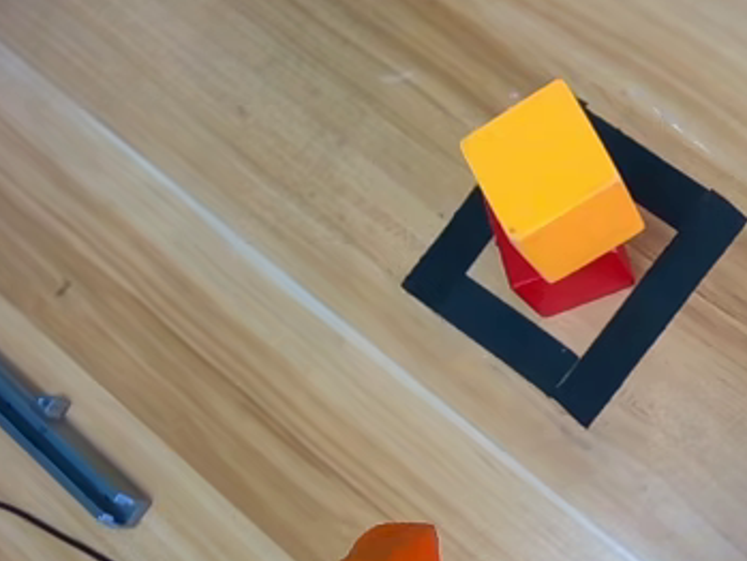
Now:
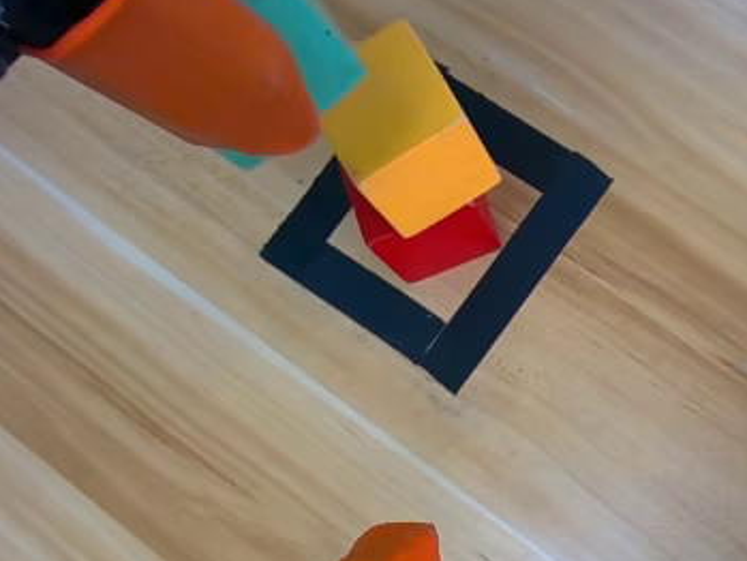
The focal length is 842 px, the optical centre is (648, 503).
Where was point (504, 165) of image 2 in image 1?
[641, 203]
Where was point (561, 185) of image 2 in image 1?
[696, 223]
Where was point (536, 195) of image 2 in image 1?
[671, 233]
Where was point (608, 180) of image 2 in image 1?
[744, 219]
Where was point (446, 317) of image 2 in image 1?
[579, 352]
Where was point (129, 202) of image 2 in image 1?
[281, 232]
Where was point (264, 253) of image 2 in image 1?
[405, 284]
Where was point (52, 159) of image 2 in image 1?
[212, 190]
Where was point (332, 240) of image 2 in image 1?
[471, 273]
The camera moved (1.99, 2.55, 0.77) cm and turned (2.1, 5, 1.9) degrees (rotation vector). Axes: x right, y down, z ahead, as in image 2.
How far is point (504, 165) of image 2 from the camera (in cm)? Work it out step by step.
In image 1: (641, 203)
Lens distortion: small
Without the rotation = (641, 203) rotated by (-2.1, -5, -1.9) degrees = (558, 238)
Shift in y = 238 - 165 = 73 px
Pixels from centre = 238 - 503 = -265 px
Depth = (focal length × move down - pixels from centre × move ahead) / shift = (842 × 2.55 - (-265) × 0.77) / 73 = (2147.1 - (-204.05)) / 73 = 2351.15 / 73 = 32.2 cm
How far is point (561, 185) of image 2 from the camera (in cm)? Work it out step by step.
In image 1: (696, 223)
Lens distortion: small
Without the rotation = (696, 223) rotated by (-2.1, -5, -1.9) degrees = (614, 257)
Shift in y = 257 - 185 = 72 px
Pixels from centre = 257 - 503 = -246 px
Depth = (focal length × move down - pixels from centre × move ahead) / shift = (842 × 2.55 - (-246) × 0.77) / 72 = (2147.1 - (-189.42)) / 72 = 2336.52 / 72 = 32.5 cm
